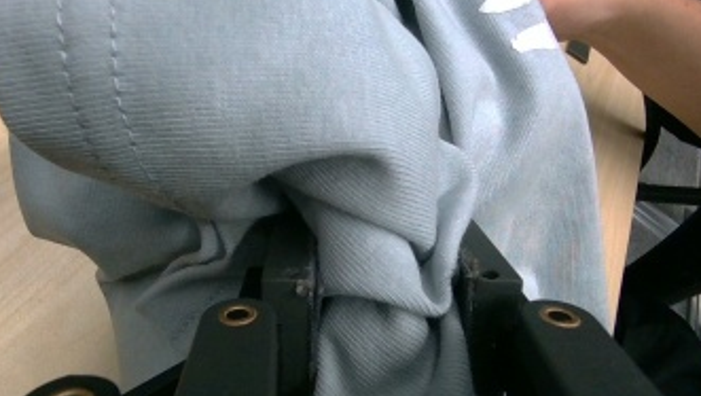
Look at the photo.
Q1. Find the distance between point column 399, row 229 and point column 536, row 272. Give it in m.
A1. My estimate is 0.067 m.

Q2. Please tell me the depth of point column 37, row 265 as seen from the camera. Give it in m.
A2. It's about 0.183 m away.

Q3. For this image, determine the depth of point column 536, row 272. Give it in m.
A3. 0.128 m or so.

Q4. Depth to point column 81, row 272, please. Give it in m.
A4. 0.189 m from the camera.

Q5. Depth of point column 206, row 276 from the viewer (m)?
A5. Somewhere near 0.091 m.

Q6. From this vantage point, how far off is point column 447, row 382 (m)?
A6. Approximately 0.073 m.

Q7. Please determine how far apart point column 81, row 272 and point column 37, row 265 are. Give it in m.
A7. Roughly 0.017 m in a straight line.

